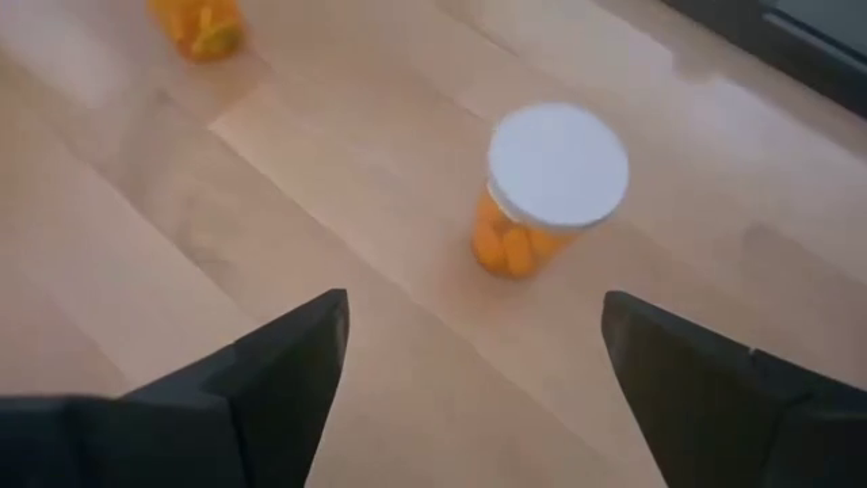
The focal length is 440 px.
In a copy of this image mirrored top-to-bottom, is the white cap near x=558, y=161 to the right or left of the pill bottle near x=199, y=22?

right

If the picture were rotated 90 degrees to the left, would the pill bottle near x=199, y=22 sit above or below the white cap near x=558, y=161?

below

